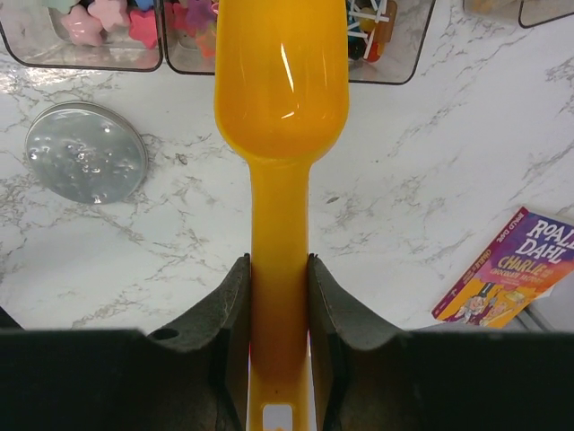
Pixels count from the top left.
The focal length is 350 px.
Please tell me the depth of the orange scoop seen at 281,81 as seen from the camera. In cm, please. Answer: Approximately 11.5 cm.
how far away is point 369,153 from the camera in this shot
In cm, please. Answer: Approximately 33.2 cm.
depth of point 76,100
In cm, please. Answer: Approximately 25.8 cm.
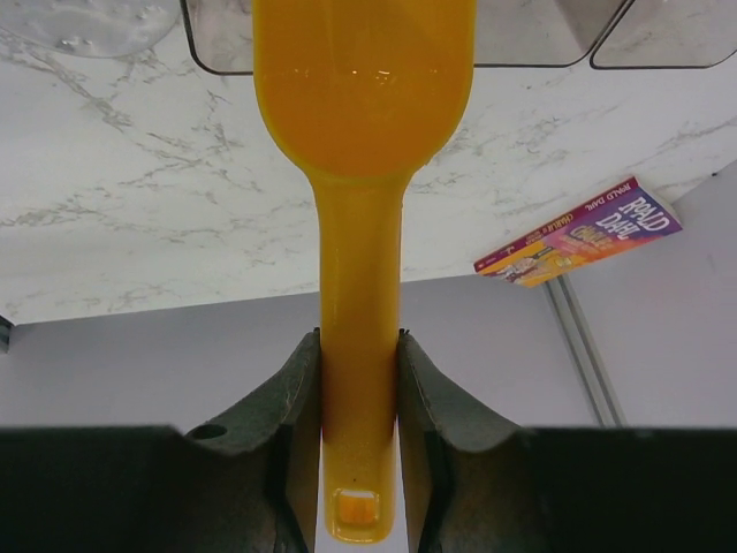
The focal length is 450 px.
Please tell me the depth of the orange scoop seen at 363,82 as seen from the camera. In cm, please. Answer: Approximately 9.5 cm.
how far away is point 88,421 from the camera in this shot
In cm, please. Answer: Approximately 48.4 cm.
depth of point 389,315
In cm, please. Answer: Approximately 11.8 cm.
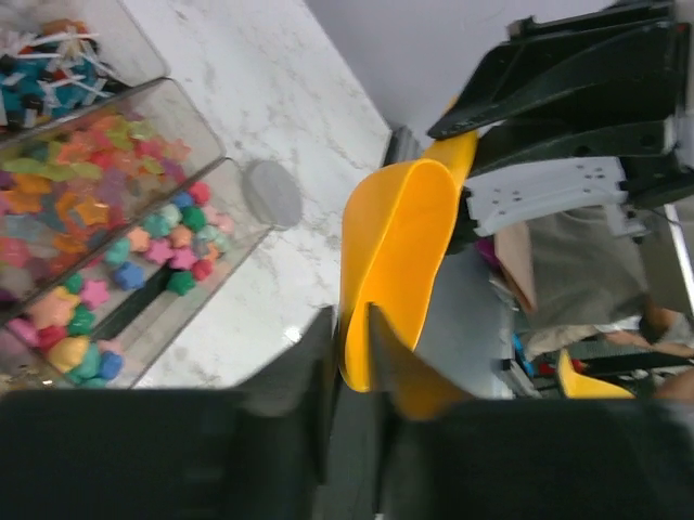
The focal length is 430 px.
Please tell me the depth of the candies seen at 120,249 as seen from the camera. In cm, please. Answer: Approximately 32.9 cm.
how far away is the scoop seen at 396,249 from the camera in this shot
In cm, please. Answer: Approximately 21.5 cm.
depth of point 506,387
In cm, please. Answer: Approximately 99.2 cm.
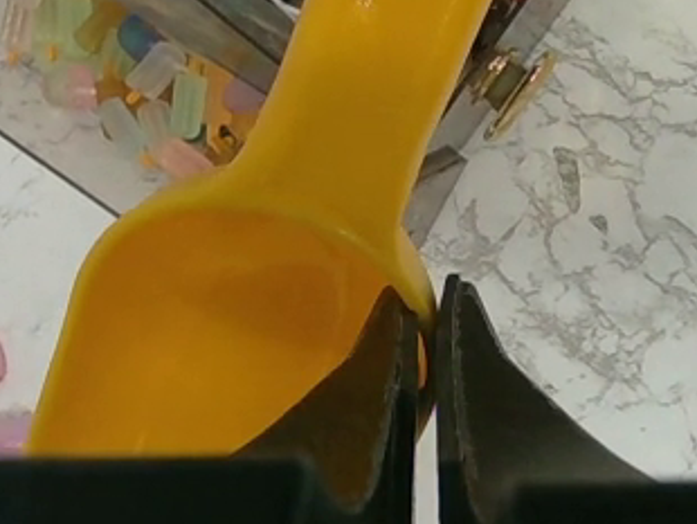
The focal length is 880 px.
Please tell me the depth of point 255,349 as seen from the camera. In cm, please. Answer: Approximately 15.7 cm.
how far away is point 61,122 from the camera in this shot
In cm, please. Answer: Approximately 43.3 cm.
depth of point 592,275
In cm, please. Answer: Approximately 34.5 cm.
